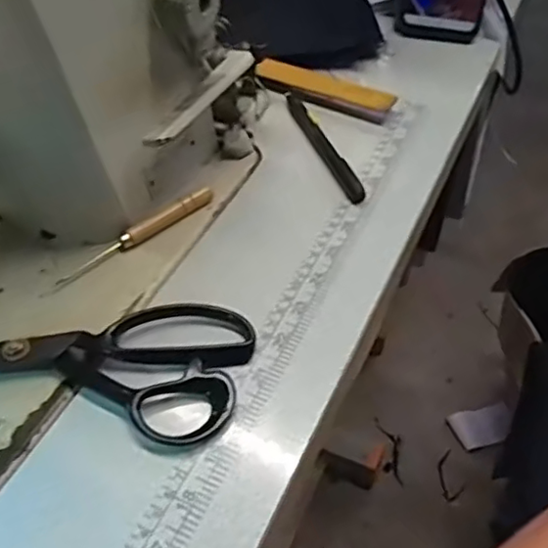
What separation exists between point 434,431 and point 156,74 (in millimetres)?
924

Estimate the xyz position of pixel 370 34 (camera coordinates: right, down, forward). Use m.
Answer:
(0.089, -0.222, 0.562)

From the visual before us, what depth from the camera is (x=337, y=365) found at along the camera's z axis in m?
0.350

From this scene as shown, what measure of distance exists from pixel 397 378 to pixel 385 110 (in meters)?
0.790

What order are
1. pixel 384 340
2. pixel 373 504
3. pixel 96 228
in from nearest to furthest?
pixel 96 228
pixel 373 504
pixel 384 340

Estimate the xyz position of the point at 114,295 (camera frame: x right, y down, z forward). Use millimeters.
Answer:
(-96, 13, 386)

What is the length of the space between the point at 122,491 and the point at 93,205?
173 mm

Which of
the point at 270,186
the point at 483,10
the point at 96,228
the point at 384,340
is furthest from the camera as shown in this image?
the point at 384,340

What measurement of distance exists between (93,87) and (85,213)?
89 mm

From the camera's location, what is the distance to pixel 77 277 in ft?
1.296

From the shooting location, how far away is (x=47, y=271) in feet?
1.317

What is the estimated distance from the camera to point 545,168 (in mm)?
1693

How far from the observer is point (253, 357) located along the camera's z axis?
1.161 feet

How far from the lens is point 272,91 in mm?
516

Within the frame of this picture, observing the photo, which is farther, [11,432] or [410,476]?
[410,476]

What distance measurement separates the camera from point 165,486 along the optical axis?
30.9 cm

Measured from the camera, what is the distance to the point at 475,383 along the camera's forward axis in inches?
48.17

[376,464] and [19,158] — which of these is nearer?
[19,158]

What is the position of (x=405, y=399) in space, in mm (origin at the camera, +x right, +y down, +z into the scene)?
(248, 236, 1159)

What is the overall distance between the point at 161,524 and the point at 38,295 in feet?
0.536

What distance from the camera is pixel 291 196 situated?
0.453 m

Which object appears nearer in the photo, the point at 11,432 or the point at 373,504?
the point at 11,432

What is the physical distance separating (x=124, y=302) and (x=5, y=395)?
3.17 inches
